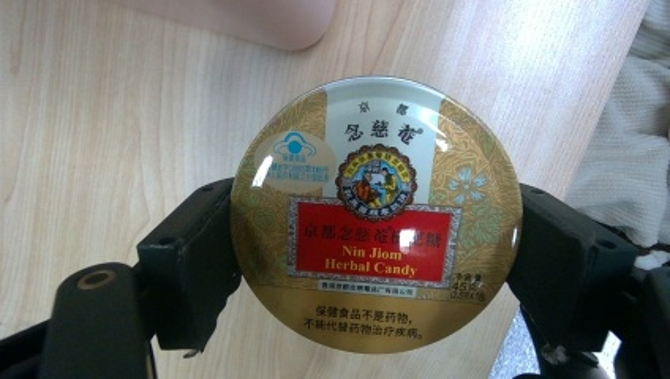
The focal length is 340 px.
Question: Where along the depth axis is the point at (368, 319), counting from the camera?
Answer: 0.09 metres

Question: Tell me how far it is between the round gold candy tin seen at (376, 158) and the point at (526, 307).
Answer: 0.05 metres

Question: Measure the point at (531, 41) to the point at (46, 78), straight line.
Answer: 0.29 metres

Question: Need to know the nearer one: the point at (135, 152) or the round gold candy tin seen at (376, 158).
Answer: the round gold candy tin seen at (376, 158)

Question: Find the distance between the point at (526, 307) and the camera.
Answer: 0.08 metres

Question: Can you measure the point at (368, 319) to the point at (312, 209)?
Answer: 0.03 metres

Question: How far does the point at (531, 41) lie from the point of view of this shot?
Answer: 0.18 metres

